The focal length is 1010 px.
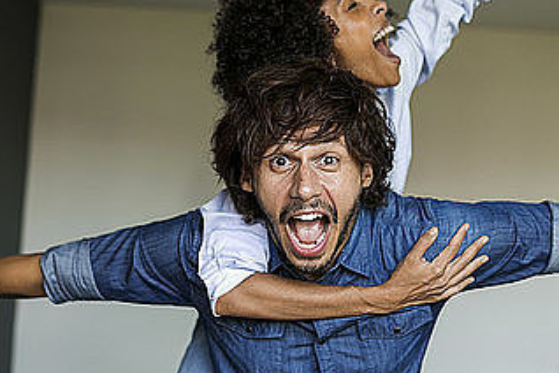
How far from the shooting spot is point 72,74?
5351mm

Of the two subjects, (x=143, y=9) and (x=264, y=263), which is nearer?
(x=264, y=263)

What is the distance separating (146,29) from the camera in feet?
17.6

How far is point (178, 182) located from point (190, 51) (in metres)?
0.69

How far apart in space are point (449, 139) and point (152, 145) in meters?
1.56

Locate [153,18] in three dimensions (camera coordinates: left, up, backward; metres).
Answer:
(0.66, 0.89, -5.36)

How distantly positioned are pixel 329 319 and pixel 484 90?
404 centimetres

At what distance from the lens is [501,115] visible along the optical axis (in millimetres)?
5366

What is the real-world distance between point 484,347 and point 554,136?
3.84 feet

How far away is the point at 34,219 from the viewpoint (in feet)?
17.3

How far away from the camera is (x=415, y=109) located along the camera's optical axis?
5345 mm

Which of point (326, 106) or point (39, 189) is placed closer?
point (326, 106)

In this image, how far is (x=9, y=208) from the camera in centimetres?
507

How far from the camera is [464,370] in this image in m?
5.23

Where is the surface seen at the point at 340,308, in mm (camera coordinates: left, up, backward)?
(-90, -181, -1496)

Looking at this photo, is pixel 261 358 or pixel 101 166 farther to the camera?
pixel 101 166

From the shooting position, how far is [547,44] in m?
5.42

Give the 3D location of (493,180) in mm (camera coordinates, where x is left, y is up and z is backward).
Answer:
(-1121, 32, -5311)

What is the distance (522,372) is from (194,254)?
13.1 feet

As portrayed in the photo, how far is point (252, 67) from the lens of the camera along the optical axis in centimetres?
167

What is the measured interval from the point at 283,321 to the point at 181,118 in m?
3.86
